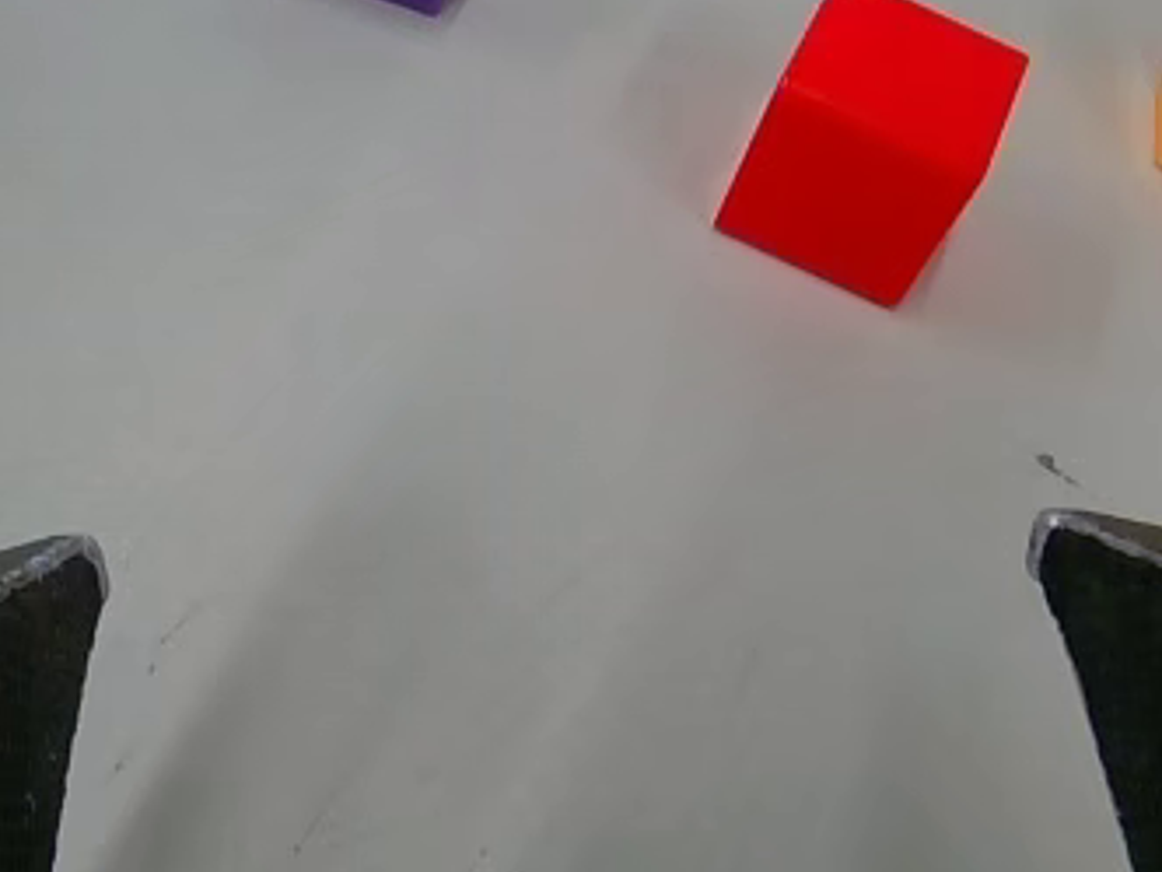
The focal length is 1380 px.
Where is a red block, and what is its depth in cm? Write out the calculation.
Pixel: (869, 134)
Edges: (813, 272), (936, 13)
Apparent size = √((936 − 813)² + (272 − 13)²) = 287 px
Physical size ≈ 4.0 cm
Distance = focal length × physical size ÷ apparent size = 1380 × 4.0 ÷ 287 = 19.2 cm
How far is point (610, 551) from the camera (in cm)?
17.3
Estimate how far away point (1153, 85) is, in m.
0.244
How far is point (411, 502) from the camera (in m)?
0.173
